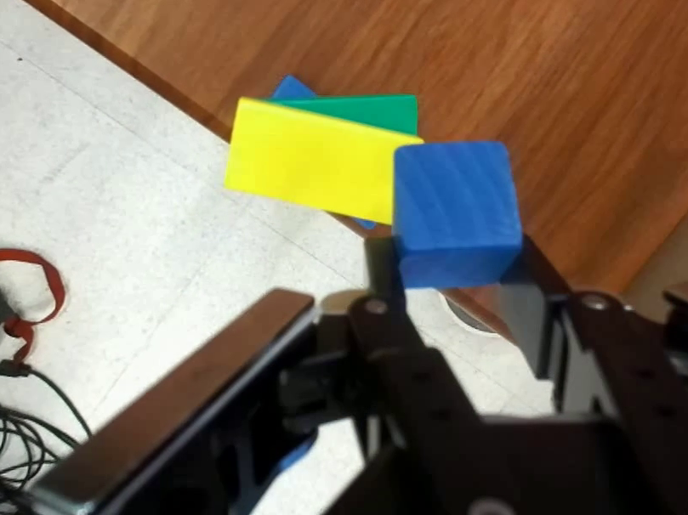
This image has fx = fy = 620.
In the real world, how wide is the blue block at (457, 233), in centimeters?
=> 3.2 cm.
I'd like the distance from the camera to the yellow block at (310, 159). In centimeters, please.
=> 19.0 cm.
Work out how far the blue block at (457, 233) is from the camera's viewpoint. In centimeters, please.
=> 15.9 cm.
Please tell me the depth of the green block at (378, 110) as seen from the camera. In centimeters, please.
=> 20.1 cm.
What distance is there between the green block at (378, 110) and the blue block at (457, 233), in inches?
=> 2.3 in.
